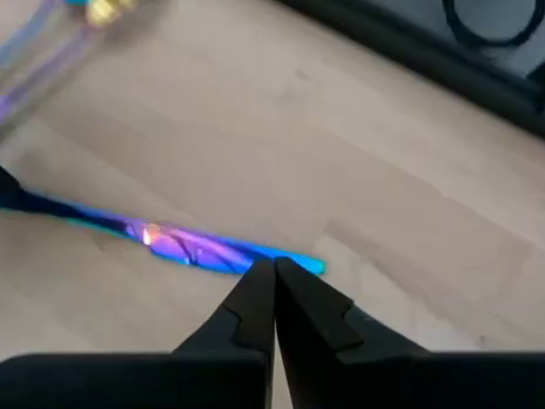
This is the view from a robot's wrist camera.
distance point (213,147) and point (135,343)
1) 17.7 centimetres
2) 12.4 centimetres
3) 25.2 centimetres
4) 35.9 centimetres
2)

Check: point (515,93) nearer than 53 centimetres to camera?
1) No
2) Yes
2)

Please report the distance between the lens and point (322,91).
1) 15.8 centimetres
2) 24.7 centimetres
2)

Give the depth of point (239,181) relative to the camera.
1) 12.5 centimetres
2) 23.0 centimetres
2)

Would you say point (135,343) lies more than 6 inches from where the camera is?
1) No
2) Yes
2)

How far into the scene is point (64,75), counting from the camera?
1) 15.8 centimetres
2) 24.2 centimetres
2)

